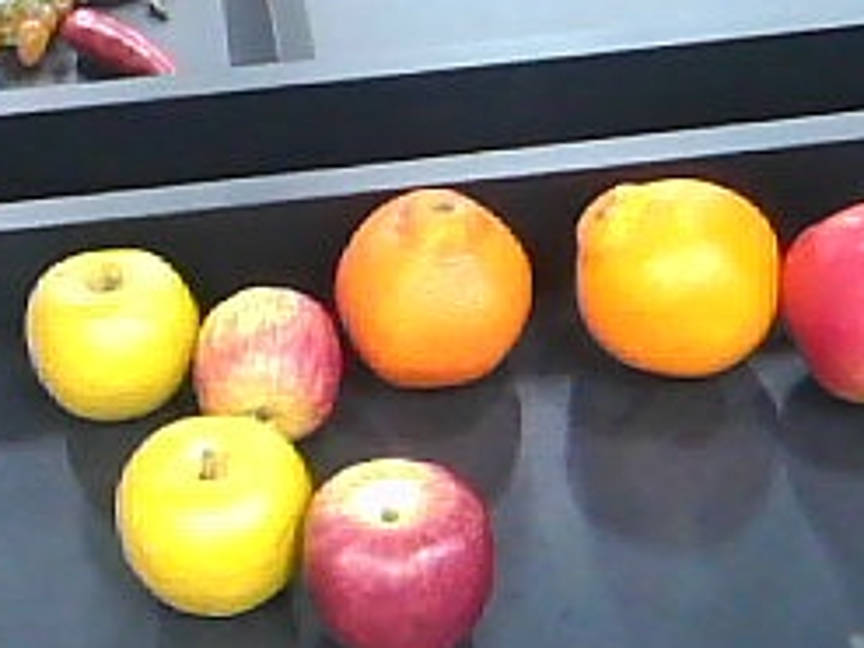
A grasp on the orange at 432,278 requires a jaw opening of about 3.4 inches.
